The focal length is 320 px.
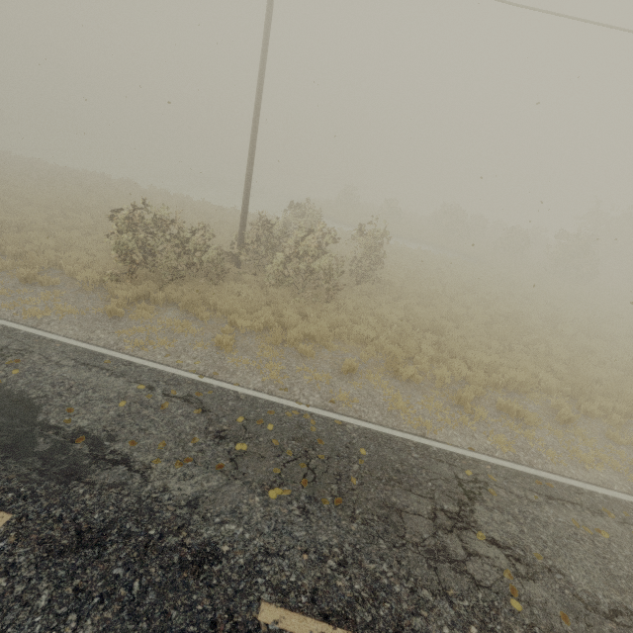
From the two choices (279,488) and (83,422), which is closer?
(279,488)

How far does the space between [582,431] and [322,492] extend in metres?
7.25

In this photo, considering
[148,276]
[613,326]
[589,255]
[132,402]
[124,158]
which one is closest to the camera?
[132,402]

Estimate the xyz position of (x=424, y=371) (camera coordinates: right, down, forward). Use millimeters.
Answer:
(3253, 1649, 9508)

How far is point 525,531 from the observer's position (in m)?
5.33

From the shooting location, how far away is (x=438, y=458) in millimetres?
6457

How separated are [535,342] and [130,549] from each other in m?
13.8

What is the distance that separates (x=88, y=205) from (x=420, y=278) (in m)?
19.6

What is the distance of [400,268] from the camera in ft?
61.0

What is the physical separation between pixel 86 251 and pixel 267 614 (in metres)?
13.9

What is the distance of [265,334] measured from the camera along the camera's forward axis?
964 cm

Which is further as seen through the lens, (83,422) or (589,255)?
(589,255)

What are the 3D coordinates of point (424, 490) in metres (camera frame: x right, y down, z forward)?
(1.95, 3.13, 5.70)

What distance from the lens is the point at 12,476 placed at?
4.62 m

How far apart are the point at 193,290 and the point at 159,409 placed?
20.1ft

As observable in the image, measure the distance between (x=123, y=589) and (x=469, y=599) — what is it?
442 cm

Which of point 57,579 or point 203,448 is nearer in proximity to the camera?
point 57,579

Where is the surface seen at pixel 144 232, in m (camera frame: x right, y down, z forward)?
(-5.76, -2.80, 10.62)

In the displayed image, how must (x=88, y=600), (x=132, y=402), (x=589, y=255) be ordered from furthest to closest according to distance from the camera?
1. (x=589, y=255)
2. (x=132, y=402)
3. (x=88, y=600)

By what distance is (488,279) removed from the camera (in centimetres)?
1912

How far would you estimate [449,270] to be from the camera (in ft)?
63.5

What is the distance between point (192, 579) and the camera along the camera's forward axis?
3939 millimetres

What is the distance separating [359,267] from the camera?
587 inches
